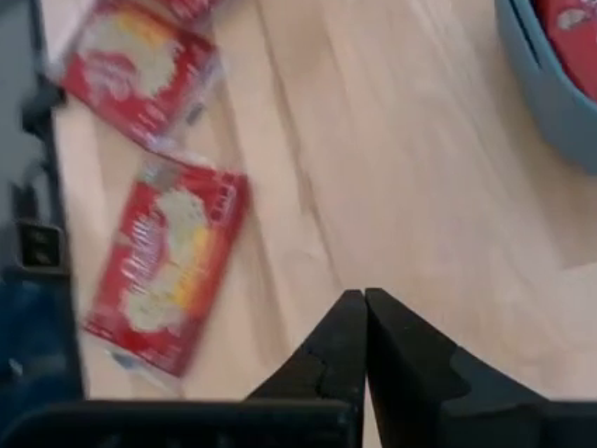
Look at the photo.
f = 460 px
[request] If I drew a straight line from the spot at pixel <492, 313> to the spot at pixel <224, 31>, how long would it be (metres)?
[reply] 0.312
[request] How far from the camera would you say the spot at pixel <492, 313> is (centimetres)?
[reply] 28.1
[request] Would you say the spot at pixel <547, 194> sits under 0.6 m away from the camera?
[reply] yes
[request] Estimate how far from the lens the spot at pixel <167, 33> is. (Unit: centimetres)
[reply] 40.6
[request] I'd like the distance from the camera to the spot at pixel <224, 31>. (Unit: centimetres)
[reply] 39.6
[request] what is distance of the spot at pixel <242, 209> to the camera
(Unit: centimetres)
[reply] 35.6
